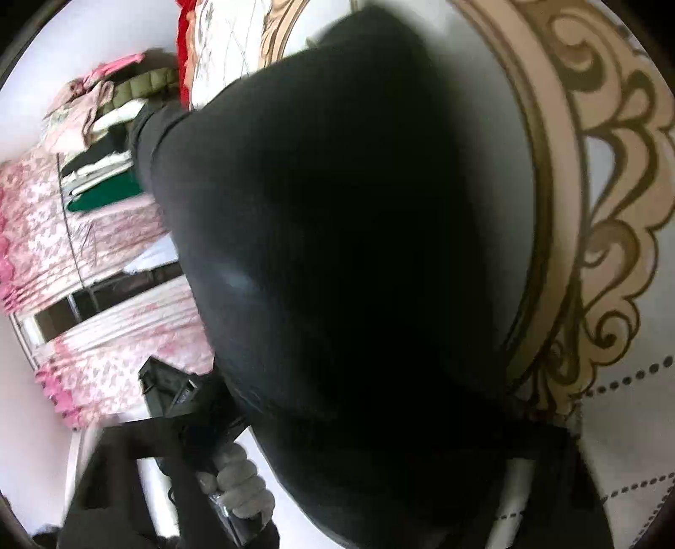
is the camera less than 0.91 meters away from pixel <147, 264>
No.
